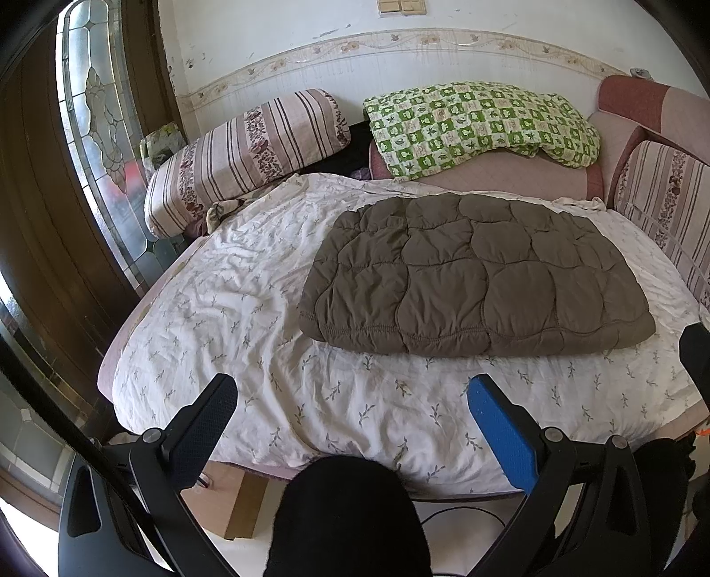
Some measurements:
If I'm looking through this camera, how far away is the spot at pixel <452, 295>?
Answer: 29 cm
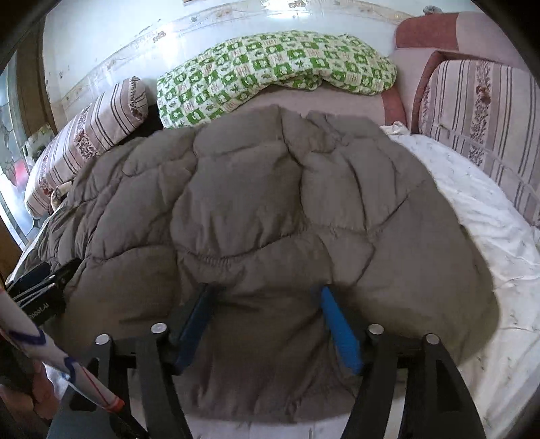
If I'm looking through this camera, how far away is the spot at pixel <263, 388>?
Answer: 8 cm
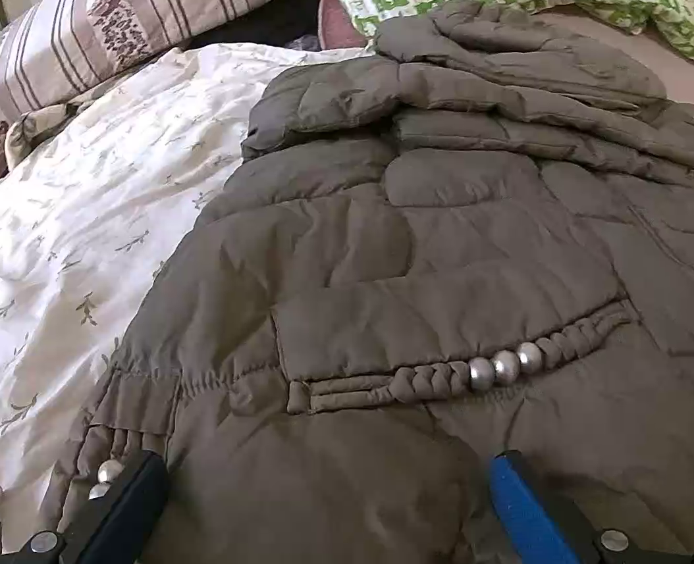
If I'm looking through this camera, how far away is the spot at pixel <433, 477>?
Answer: 10 cm
